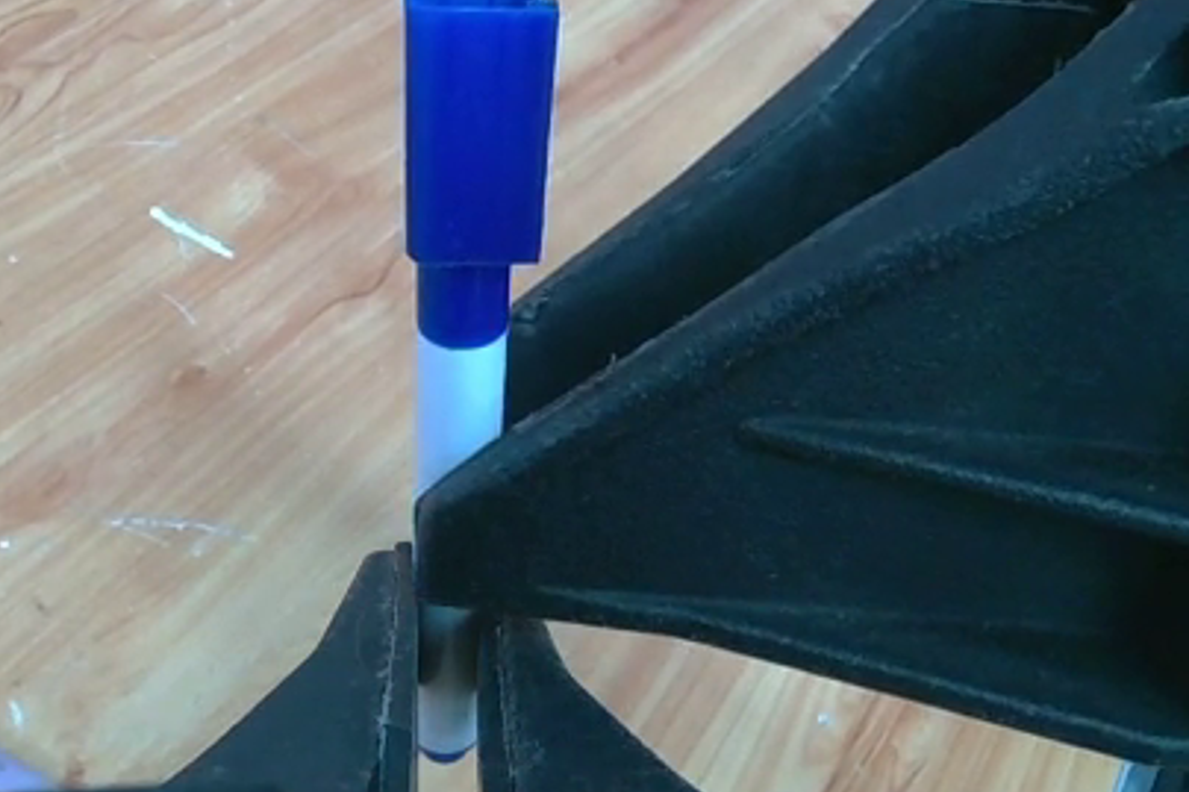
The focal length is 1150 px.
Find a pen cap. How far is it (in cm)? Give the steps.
Pixel: (478, 13)
Opposite edges: (407, 110), (548, 110)
Apparent size = 548 - 407 = 141 px
True size ≈ 1.1 cm
Depth = focal length · true size / apparent size = 1150 · 1.1 / 141 = 9.0 cm
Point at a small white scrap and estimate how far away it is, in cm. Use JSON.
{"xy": [189, 234], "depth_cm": 32.0}
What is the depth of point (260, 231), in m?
0.327
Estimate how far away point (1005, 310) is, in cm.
9.7
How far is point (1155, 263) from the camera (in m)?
0.093
